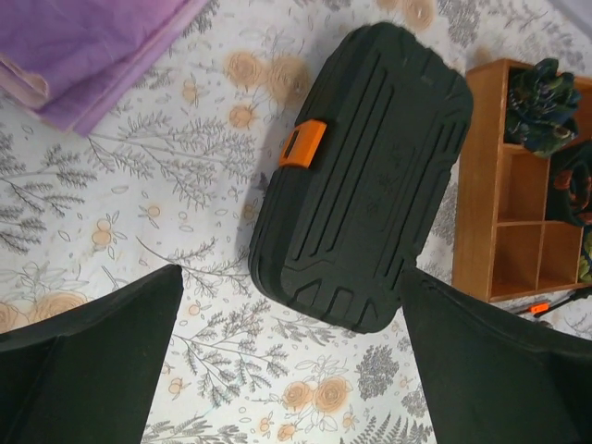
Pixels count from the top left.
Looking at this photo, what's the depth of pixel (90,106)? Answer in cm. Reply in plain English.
Maybe 24.4 centimeters.
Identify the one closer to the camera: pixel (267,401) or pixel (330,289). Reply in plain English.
Closer: pixel (330,289)
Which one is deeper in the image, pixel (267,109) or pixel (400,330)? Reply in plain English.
Pixel (400,330), by depth.
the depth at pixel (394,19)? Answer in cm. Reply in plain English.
That's 35.8 centimeters.
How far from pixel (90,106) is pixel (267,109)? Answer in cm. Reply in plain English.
Around 13.6 centimeters.
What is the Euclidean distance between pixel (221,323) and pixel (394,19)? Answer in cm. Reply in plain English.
Around 33.9 centimeters, point to point.
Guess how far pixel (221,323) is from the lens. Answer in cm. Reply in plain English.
31.5 centimeters.
